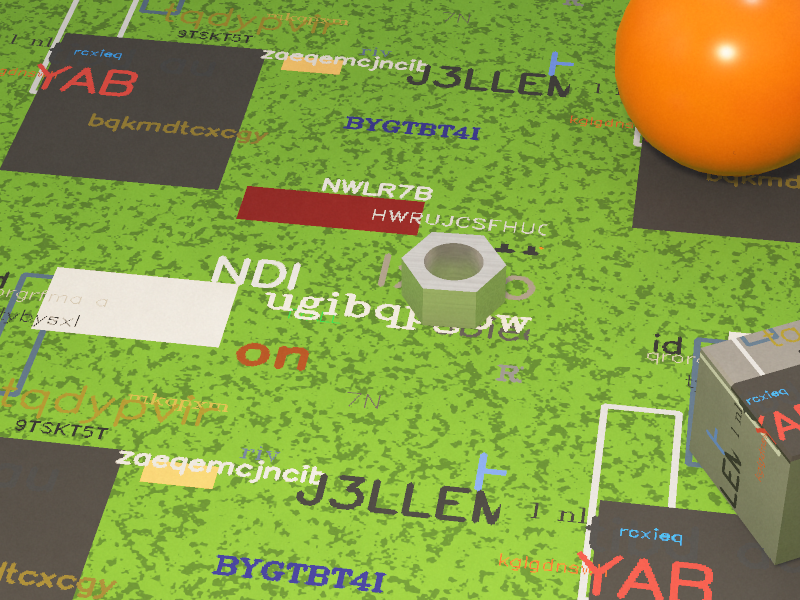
> Checking: how far is the nut near 453,280 from the point at 730,385? No need to be exact.
around 99 millimetres
> farther from camera: the point at 730,385 than the point at 667,97? Write 1 for yes and 0 for no.
0
> What's the depth of the point at 772,522 in this frame? No need to be exact.
around 556 millimetres
> From where this photo was taken, how far away is the nut near 453,280? No need to be exact.
around 627 millimetres
> What distance is the point at 579,453 from the camera at? No need to be exact.
around 593 millimetres
> What's the camera's distance to the point at 373,261? No need to be exact.
around 656 millimetres
> Distance of the point at 64,445 from the lens? No need to be exact.
around 596 millimetres
> For this image, determine the depth of the point at 778,83. No need to be exact.
around 644 millimetres
